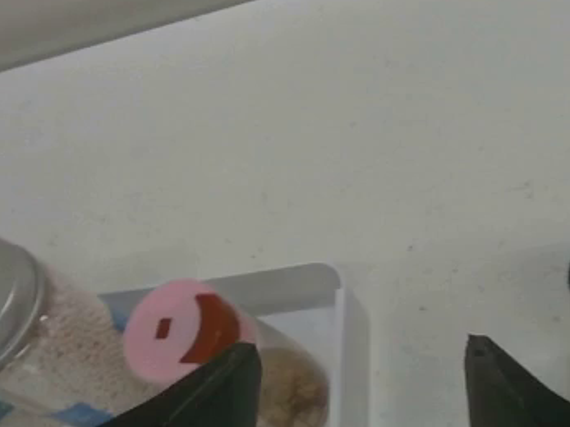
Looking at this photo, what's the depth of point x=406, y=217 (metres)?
About 0.389m.
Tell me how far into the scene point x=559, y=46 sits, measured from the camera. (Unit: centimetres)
About 41.5cm.
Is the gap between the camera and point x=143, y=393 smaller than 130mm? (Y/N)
N.
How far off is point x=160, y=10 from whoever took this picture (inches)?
About 24.8in.
